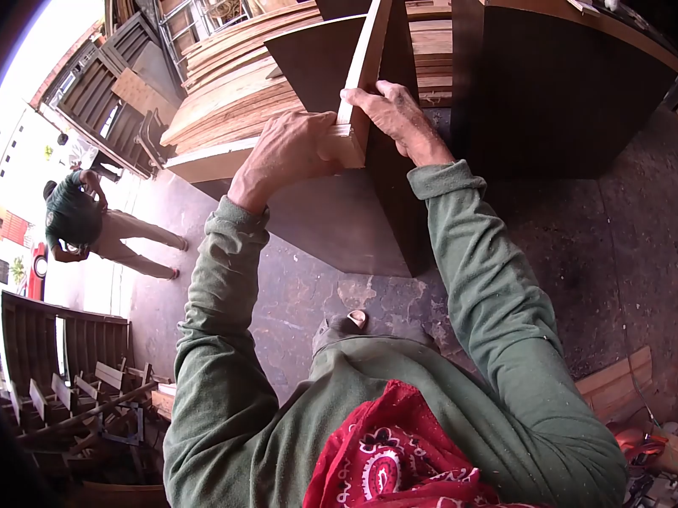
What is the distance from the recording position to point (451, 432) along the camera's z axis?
0.549ft

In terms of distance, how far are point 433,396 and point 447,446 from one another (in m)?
0.09

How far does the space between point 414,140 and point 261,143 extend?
178 mm

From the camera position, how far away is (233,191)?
0.29 meters

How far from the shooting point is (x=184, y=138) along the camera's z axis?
2172mm

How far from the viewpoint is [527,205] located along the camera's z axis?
1.28m

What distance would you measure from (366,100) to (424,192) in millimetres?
130

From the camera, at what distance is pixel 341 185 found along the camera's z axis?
0.42m

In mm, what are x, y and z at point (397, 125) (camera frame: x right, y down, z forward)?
(62, -144, 261)

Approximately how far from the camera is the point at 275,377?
4.935ft

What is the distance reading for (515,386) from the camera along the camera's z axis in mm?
186

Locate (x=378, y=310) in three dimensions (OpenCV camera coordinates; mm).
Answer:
(210, 308, 1378)

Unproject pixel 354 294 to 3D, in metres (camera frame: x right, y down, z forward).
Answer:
(0.081, 0.225, 1.433)

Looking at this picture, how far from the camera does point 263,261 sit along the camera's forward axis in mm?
1682

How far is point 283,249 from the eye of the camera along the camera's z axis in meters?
1.66

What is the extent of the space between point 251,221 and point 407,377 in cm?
26.6
